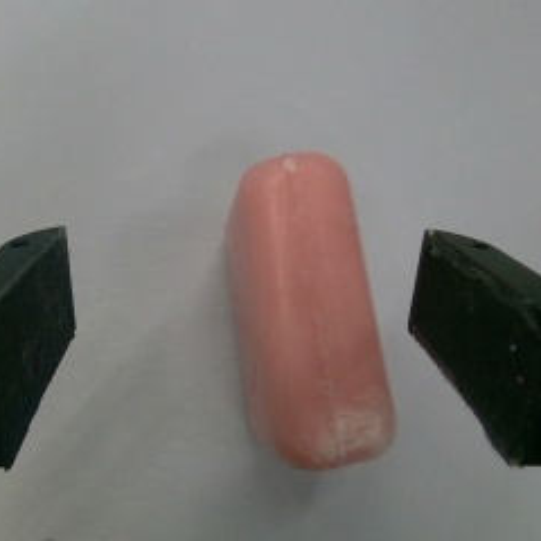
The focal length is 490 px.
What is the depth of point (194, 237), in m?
0.172
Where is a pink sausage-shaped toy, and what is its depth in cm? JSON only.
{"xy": [318, 406], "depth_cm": 10.9}
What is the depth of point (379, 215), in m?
0.178
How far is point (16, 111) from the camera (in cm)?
18.0
